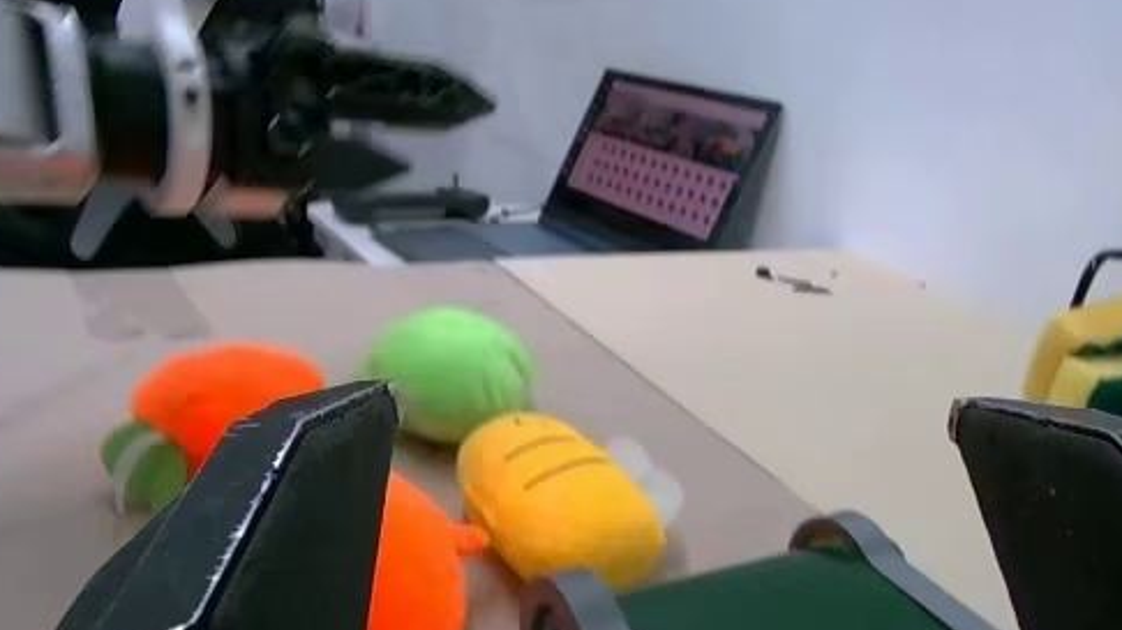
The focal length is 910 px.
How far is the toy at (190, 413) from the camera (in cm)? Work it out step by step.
Actual size ≈ 8.1 cm
Edges: (110, 474), (278, 348)
Size in pixels = sqrt((278 - 110)^2 + (474 - 348)^2) = 210 px
Distance = focal length * actual size / size in pixels = 910 * 8.1 / 210 = 35.1 cm
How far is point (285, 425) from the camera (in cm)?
7.7
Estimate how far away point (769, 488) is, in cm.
48.3
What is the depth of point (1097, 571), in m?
0.077
